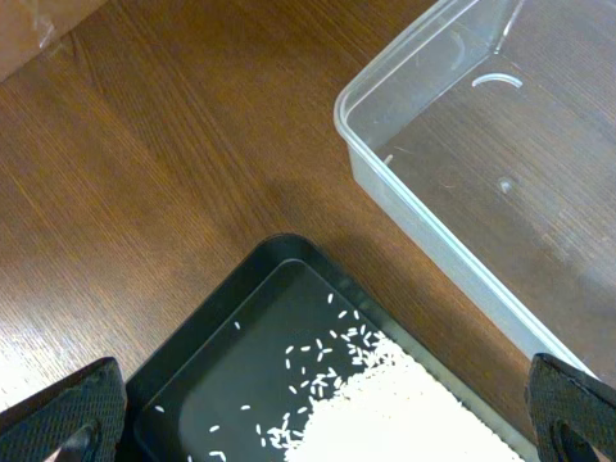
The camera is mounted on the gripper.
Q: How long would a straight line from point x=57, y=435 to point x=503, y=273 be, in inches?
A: Estimated: 11.1 in.
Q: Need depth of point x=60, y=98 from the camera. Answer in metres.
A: Its depth is about 0.362 m.
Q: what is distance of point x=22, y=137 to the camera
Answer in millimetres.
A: Depth: 356 mm.
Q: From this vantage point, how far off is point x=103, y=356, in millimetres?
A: Somewhere near 305 mm.
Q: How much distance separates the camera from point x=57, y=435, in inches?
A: I'd say 2.9 in.
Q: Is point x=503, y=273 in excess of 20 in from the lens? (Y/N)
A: N.
